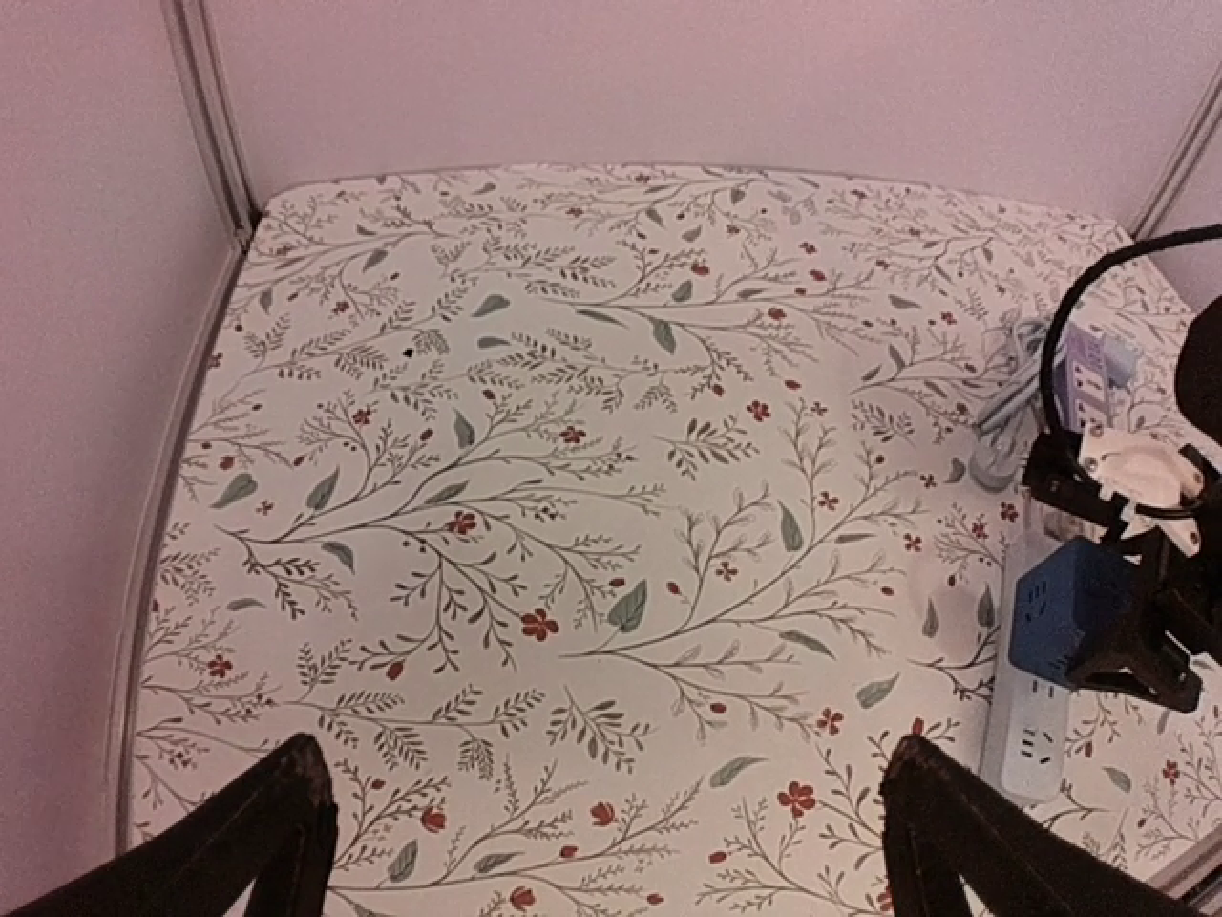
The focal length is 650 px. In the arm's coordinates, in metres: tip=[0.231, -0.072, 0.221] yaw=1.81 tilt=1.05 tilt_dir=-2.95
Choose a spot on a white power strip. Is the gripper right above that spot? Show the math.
White power strip: pixel (1028, 715)
Where the gripper would land: (566, 829)
Error right in the image ≈ 0.250 m
Error up in the image ≈ 0.037 m
Image right, in the arm's axes = (cos(yaw), sin(yaw)) = (cos(1.81), sin(1.81)) = (-0.237, 0.972)
Image up, in the arm's axes = (-sin(yaw), cos(yaw)) = (-0.972, -0.237)
Move = error right × image right + error up × image up = 0.250 × (-0.237, 0.972) + 0.037 × (-0.972, -0.237) = (-0.095, 0.234) m
Target = tip + move = (0.231, -0.072) + (-0.095, 0.234) = (0.136, 0.162) m
Distance to move = √((-0.095)² + 0.234²) = 0.253 m
Lined up (within 0.02 m)? 0.253 ≥ 0.02, so no
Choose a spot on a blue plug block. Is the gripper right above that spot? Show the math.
Blue plug block: pixel (1072, 597)
Where the gripper would land: (566, 829)
Error right in the image ≈ 0.250 m
Error up in the image ≈ 0.084 m
Image right, in the arm's axes = (cos(yaw), sin(yaw)) = (cos(1.81), sin(1.81)) = (-0.237, 0.972)
Image up, in the arm's axes = (-sin(yaw), cos(yaw)) = (-0.972, -0.237)
Move = error right × image right + error up × image up = 0.250 × (-0.237, 0.972) + 0.084 × (-0.972, -0.237) = (-0.141, 0.223) m
Target = tip + move = (0.231, -0.072) + (-0.141, 0.223) = (0.090, 0.151) m
Distance to move = √((-0.141)² + 0.223²) = 0.264 m
Lined up (within 0.02 m)? 0.264 ≥ 0.02, so no
